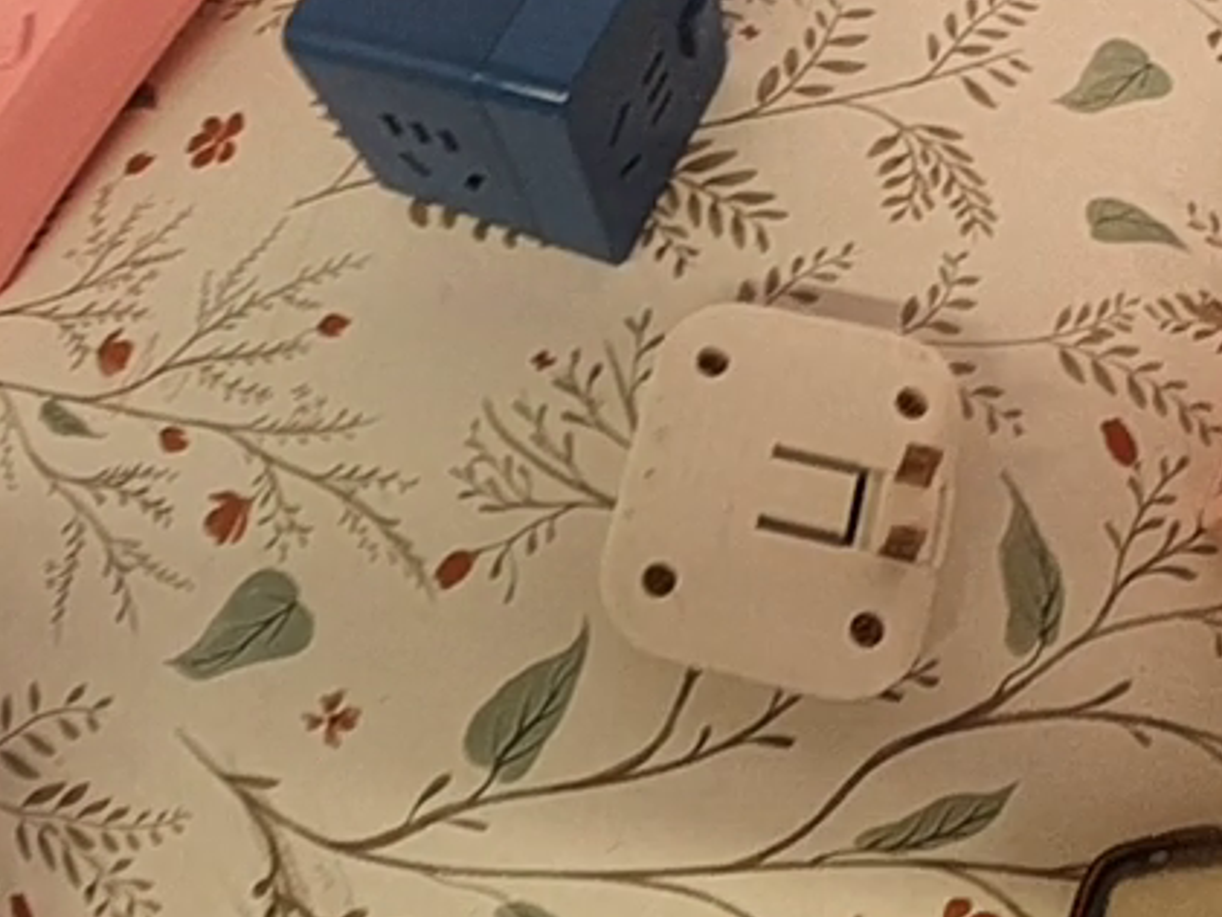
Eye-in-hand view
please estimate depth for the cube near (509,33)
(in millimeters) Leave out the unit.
145

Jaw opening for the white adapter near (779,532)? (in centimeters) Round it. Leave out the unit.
6

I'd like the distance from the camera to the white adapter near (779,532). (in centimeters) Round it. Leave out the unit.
16

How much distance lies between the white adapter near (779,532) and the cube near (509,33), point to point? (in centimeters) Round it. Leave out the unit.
9

